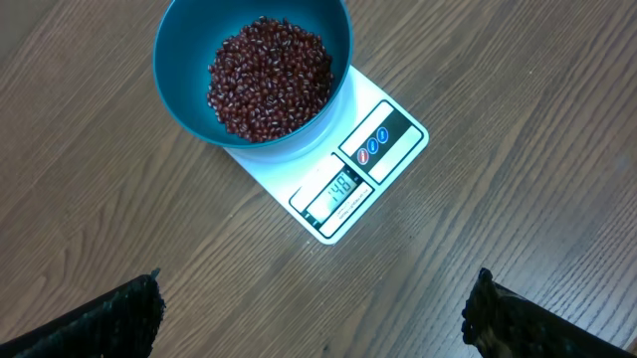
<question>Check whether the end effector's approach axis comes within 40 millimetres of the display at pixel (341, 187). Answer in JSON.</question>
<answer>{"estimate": false}</answer>
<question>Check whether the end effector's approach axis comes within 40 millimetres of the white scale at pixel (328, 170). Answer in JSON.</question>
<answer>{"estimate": false}</answer>
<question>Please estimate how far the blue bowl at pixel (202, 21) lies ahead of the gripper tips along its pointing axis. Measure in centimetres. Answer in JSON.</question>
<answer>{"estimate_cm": 26.7}</answer>
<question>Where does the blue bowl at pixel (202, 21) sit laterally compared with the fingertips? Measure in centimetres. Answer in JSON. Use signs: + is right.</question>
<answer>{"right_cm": -11.1}</answer>
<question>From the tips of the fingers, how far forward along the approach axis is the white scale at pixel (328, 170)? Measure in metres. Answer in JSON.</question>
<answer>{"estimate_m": 0.222}</answer>
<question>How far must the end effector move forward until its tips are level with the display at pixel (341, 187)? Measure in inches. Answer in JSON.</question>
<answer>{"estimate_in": 8.4}</answer>
